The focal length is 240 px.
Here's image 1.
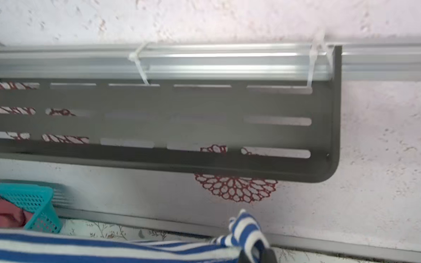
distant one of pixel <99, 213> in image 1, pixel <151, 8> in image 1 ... pixel <99, 213> in image 1
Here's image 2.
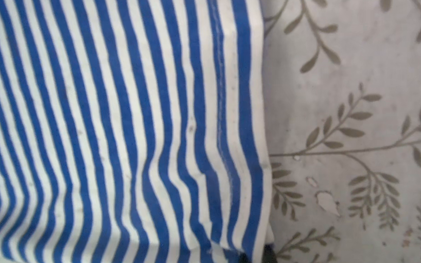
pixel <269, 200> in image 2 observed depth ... 87 millimetres
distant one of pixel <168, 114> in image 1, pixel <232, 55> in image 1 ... pixel <168, 114> in image 1
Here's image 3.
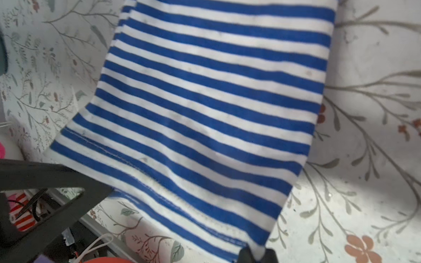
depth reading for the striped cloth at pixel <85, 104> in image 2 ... 106 millimetres
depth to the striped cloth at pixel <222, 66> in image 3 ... 131 millimetres
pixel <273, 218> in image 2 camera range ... 91 millimetres
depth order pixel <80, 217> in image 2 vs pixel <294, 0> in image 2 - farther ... pixel <80, 217> in image 2
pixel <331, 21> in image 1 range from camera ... 225 millimetres
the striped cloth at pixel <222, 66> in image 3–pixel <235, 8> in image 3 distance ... 29 millimetres
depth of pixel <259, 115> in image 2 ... 82 millimetres
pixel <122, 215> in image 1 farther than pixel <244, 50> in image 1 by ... 432 millimetres
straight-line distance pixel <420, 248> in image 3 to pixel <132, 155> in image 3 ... 171 millimetres
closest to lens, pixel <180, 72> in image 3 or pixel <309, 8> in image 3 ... pixel <309, 8> in image 3
